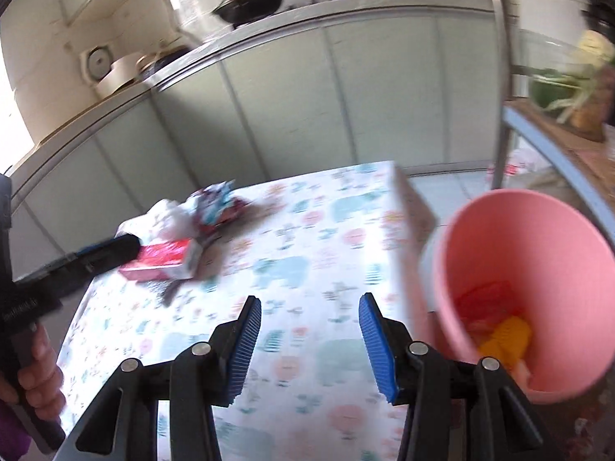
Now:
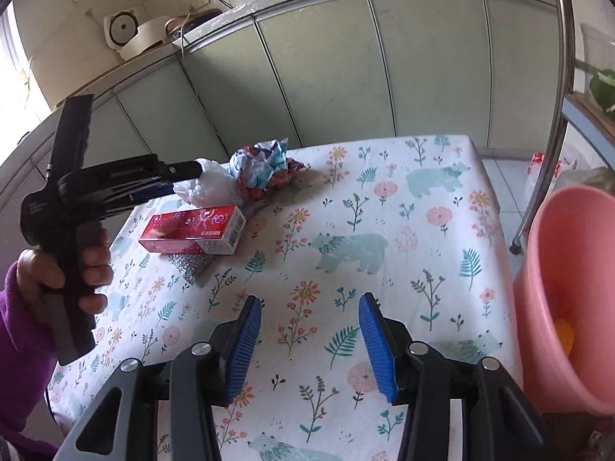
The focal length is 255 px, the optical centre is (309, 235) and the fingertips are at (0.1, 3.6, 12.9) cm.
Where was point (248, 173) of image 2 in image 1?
[201, 212]
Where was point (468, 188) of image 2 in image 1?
[383, 209]
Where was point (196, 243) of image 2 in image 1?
[163, 271]
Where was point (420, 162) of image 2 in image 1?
[345, 191]
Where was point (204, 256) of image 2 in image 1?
[170, 281]
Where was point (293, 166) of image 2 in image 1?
[239, 204]
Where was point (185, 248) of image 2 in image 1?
[154, 275]
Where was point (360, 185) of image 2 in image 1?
[293, 216]
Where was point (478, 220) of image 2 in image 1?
[386, 236]
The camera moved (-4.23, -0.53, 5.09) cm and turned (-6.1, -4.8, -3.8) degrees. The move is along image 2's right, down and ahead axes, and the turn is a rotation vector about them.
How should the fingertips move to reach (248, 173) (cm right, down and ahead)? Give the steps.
In image 1: (201, 212)
Lens distortion: too large to triangulate
Estimated depth ≈ 24.9 cm
Right of the camera ≈ -6.2 cm
Down from the camera ≈ -6.2 cm
Offset = (right, down, depth) - fingertips = (-6.2, -6.2, 24.9) - (0.1, 3.6, 12.9) = (-6.3, -9.8, 12.0) cm
Between the fingers? no
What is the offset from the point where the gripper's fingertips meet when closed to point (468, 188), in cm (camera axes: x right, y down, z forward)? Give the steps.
In image 1: (383, 209)
Lens distortion: too large to triangulate
Estimated depth ≈ 19.7 cm
Right of the camera ≈ 14.5 cm
Down from the camera ≈ -4.2 cm
Offset = (right, down, depth) - fingertips = (14.5, -4.2, 19.7) - (0.1, 3.6, 12.9) = (14.4, -7.8, 6.8) cm
Between the fingers? no
